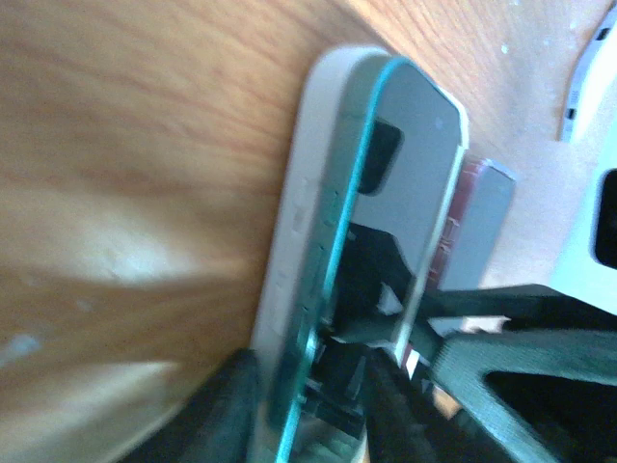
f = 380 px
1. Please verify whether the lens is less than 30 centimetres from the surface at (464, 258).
yes
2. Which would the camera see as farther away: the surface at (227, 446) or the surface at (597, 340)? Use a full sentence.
Measured from the camera, the farther of the surface at (227, 446) and the surface at (597, 340) is the surface at (597, 340).
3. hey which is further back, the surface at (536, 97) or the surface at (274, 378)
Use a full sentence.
For the surface at (536, 97) versus the surface at (274, 378), the deeper object is the surface at (536, 97).
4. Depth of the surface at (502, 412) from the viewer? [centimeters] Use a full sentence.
The camera's distance to the surface at (502, 412) comes out to 11.5 centimetres.
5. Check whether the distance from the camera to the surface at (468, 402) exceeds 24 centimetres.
no
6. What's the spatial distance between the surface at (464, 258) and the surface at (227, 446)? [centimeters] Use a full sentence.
The distance from the surface at (464, 258) to the surface at (227, 446) is 15.2 centimetres.
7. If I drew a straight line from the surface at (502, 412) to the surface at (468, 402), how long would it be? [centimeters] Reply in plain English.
Straight-line distance, the surface at (502, 412) to the surface at (468, 402): 1.1 centimetres.
